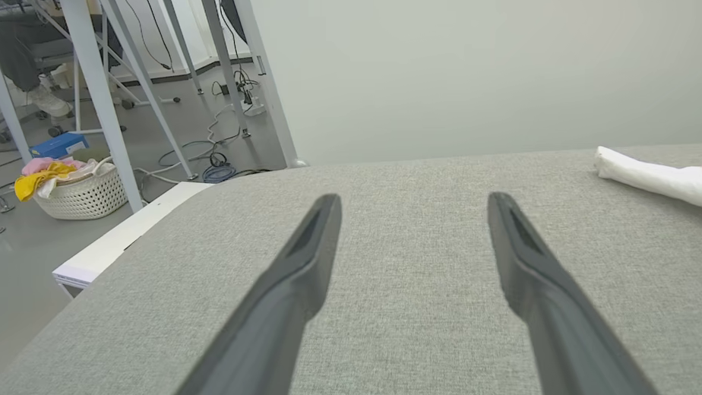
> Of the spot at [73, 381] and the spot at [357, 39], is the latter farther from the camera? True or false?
True
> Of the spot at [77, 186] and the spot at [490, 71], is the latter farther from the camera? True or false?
False
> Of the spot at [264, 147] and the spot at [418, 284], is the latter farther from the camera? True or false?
False
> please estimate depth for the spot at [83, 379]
It's roughly 0.272 meters from the lens.
